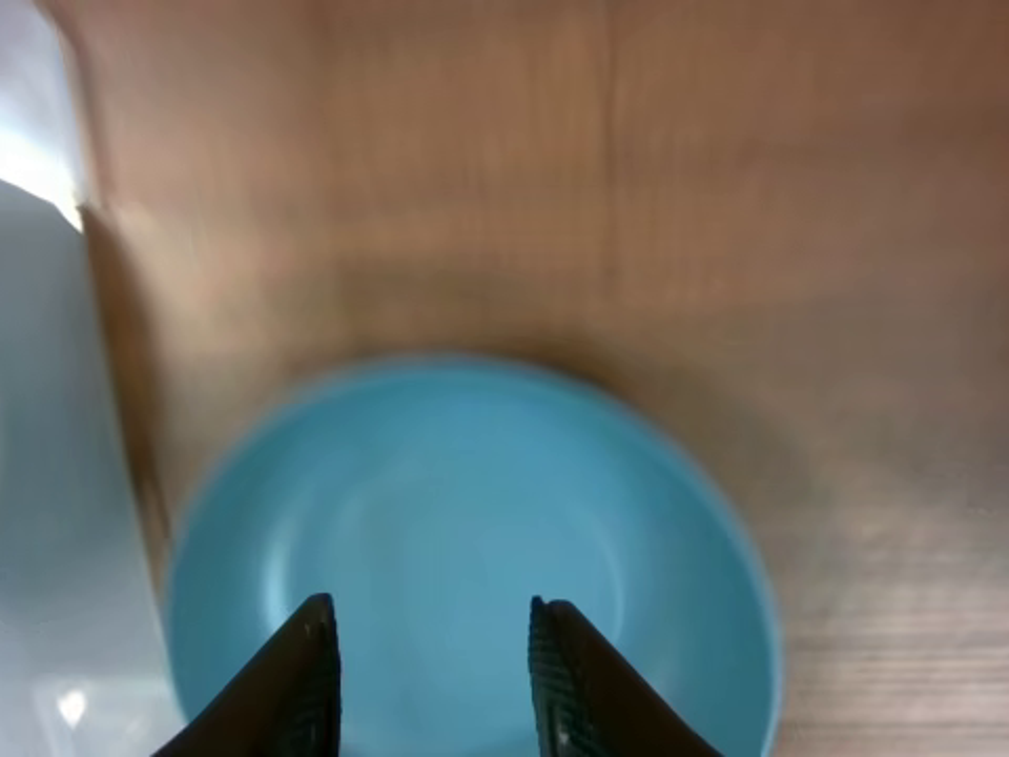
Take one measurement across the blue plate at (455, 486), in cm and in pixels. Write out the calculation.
Actual size ≈ 19.8 cm
Edges: (177, 557), (755, 557)
Size in pixels = 755 − 177 = 578 px
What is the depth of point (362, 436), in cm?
25.9
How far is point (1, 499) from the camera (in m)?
0.292
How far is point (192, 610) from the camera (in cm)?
24.8
